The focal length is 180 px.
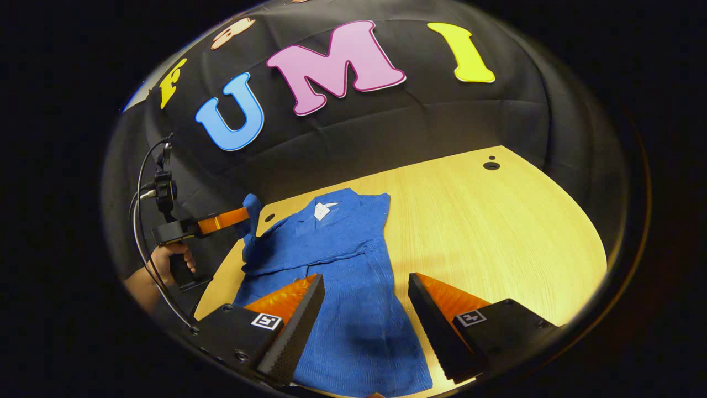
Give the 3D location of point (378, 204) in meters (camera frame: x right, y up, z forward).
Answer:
(0.059, -0.004, 0.454)

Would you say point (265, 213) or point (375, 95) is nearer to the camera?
point (375, 95)

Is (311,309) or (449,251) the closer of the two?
(311,309)

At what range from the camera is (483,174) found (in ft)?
1.302

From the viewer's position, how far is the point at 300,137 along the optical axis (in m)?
0.549

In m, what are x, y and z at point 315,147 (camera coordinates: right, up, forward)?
(-0.139, 0.221, 0.578)

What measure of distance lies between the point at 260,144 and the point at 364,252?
56.7 cm

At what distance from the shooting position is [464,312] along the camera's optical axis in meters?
0.068

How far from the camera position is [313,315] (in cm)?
9.9

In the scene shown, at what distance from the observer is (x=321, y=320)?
0.230 m

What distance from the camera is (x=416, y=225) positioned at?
14.01 inches

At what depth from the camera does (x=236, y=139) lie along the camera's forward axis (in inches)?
21.08

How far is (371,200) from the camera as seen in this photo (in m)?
0.483

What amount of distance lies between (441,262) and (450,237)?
6.3 centimetres

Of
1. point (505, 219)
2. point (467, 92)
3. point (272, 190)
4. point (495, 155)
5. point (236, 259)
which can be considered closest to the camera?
point (505, 219)

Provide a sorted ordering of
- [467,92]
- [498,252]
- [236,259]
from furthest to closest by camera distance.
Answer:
[236,259], [467,92], [498,252]

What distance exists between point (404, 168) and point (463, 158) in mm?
219

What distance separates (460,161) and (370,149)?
0.311 meters

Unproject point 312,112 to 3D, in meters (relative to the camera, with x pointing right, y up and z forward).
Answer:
(-0.133, 0.324, 0.480)

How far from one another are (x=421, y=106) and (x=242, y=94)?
60.6 cm

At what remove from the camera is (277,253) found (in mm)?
453

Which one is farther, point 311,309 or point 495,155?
point 495,155

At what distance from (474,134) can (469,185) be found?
0.880 ft
